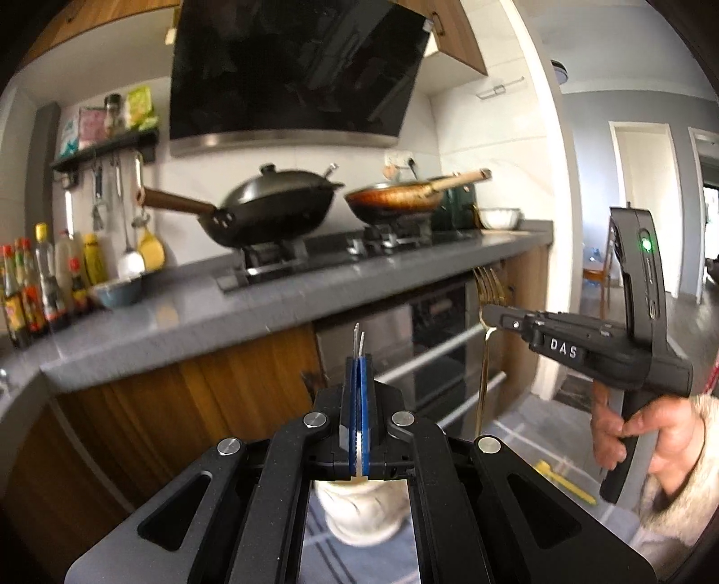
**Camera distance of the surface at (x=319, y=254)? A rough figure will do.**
About 70 centimeters.

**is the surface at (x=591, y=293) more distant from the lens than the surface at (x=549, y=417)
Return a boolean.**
True

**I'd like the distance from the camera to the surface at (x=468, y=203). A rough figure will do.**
About 111 centimeters.

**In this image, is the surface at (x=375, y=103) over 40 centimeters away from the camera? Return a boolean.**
True

